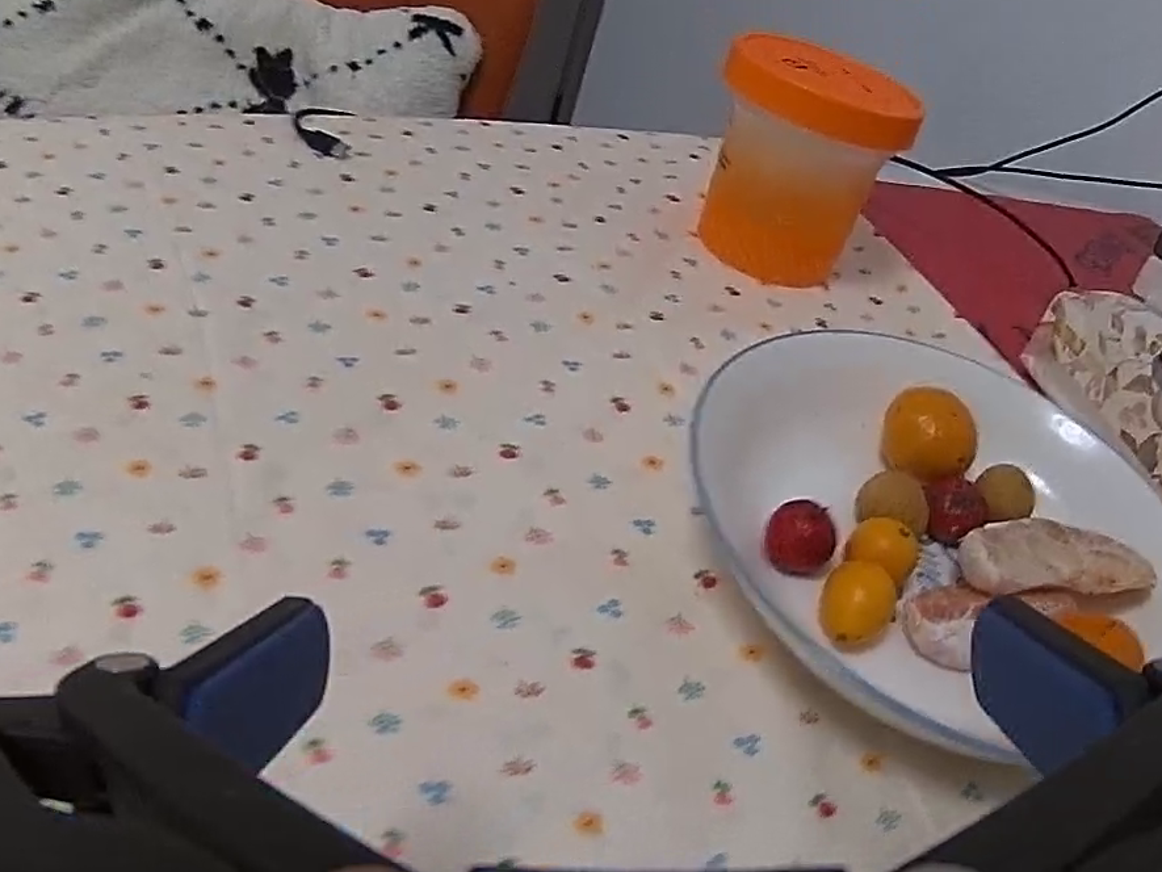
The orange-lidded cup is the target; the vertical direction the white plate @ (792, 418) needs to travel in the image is up.
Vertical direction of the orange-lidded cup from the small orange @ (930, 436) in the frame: up
